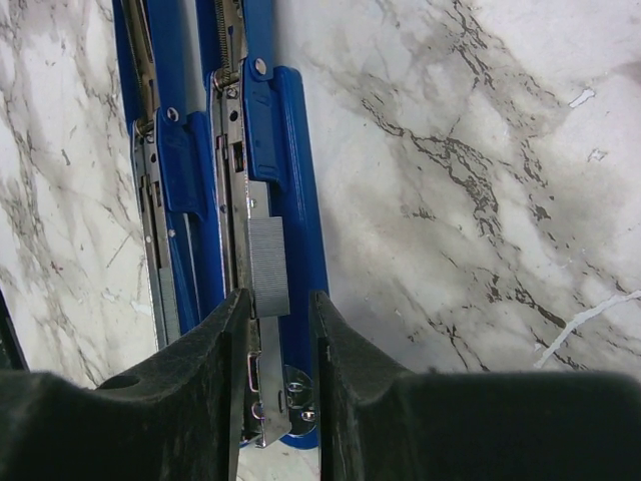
Q: ok so the spot at pixel <201, 339> and the spot at pixel <377, 281>, which one is further away from the camera in this shot
A: the spot at pixel <377, 281>
Q: quick check: the spot at pixel <188, 437> or the spot at pixel <309, 188> closer to cam?
A: the spot at pixel <188, 437>
Q: Which object lies further away from the lens, the spot at pixel <179, 25> or the spot at pixel <482, 24>?
A: the spot at pixel <179, 25>
Q: For this image, determine the depth of the spot at pixel <530, 100>.
A: about 13.6 centimetres
Q: How far apart, point to point, are the spot at pixel <309, 188> and the spot at pixel <530, 100>?
A: about 7.8 centimetres
